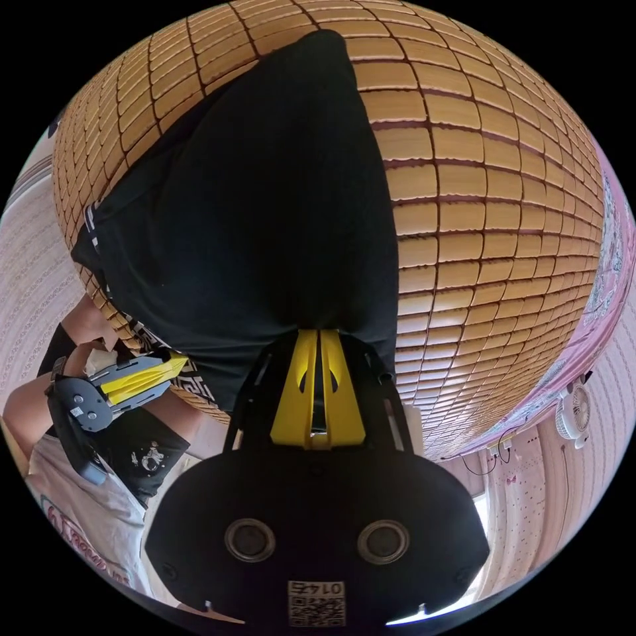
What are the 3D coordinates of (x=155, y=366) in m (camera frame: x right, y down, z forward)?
(-0.173, 0.044, 0.148)

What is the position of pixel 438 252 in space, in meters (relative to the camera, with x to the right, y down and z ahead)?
(0.078, -0.047, 0.101)

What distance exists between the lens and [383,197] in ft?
0.251

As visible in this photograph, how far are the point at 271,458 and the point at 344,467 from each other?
22 millimetres

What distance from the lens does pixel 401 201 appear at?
0.279 ft

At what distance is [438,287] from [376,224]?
0.226ft

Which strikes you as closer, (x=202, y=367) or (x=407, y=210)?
(x=407, y=210)

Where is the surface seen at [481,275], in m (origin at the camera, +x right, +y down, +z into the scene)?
(0.121, -0.037, 0.105)

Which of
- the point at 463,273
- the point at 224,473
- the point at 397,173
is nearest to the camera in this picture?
the point at 224,473

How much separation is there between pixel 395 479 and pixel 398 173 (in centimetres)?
13.3

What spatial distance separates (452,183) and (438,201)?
17 mm

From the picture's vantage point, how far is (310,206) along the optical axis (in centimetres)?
8.2

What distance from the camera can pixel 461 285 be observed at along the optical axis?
0.368 ft

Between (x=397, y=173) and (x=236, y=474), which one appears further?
(x=397, y=173)

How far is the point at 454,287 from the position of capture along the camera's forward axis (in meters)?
0.115

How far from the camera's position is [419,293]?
12.1cm

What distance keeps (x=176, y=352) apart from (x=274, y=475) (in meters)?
0.204

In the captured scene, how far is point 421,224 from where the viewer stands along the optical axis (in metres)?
0.092

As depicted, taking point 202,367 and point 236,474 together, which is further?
point 202,367

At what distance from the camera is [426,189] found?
79mm

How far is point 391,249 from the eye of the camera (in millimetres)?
94

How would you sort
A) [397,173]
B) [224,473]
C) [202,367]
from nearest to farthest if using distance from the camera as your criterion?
[224,473]
[397,173]
[202,367]
